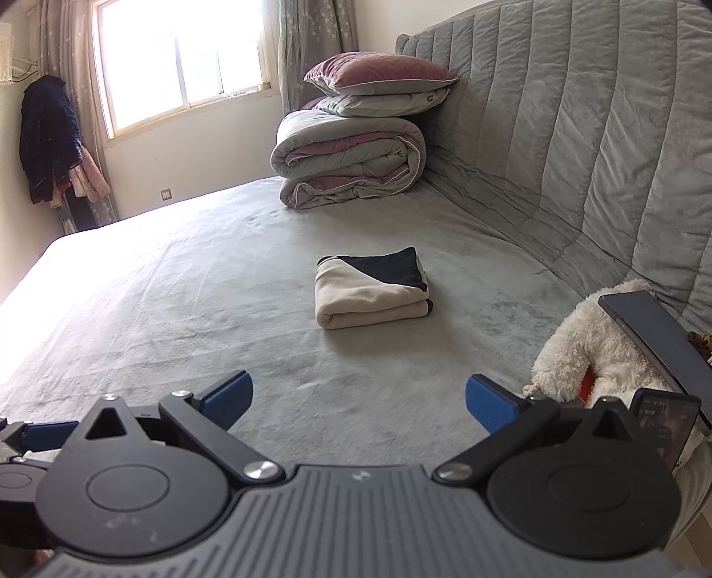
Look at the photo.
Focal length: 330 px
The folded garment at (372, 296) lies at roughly 53.3 cm from the camera.
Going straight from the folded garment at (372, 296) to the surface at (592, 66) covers 63.8 cm.
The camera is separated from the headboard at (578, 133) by 48.9 cm.
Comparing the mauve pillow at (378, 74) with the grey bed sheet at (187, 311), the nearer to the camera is the grey bed sheet.
